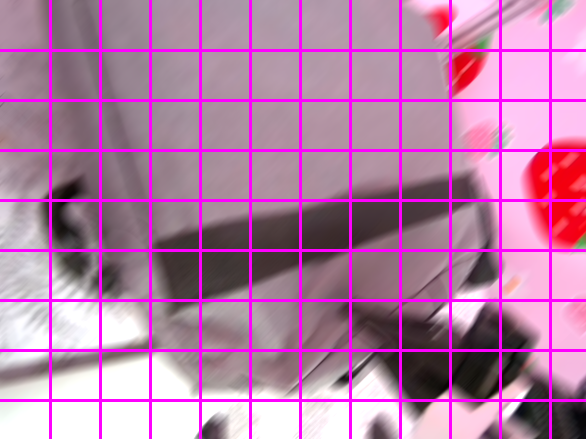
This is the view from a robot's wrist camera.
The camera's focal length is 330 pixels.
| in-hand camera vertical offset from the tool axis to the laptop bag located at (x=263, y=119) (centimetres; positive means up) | +6 |
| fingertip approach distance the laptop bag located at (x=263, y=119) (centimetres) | 17 |
